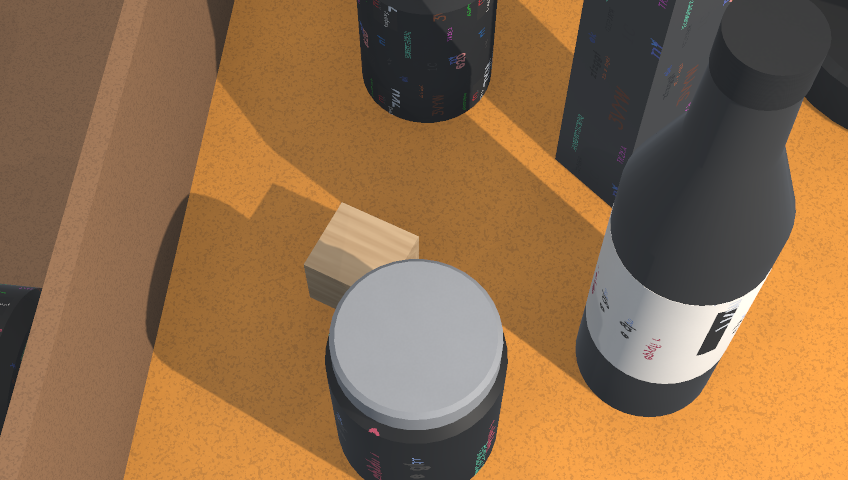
Tell me the distance between the camera and the bottle @ column 701, row 215.
39.1cm
Depth to the jar @ column 416, row 372, please.
43.5cm
The block @ column 354, row 252 to the jar @ column 416, row 372, how far?
10.6cm
depth from camera for the spot at column 308, row 426
52.7cm
camera to the spot at column 670, row 295 distance pls
42.5cm
